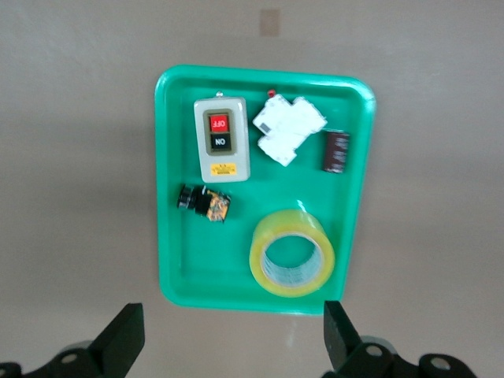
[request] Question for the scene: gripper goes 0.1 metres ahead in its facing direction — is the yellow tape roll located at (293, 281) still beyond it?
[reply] yes
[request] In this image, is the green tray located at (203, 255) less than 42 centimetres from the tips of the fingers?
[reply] yes
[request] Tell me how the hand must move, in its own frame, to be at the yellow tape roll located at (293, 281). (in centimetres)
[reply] You'd move 6.3 centimetres right, 8.2 centimetres down and 24.7 centimetres forward.
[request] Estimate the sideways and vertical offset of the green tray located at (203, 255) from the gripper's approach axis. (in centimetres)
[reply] Aligning the claw with the green tray located at (203, 255) in the gripper's frame takes 6.5 centimetres left and 5.5 centimetres down.
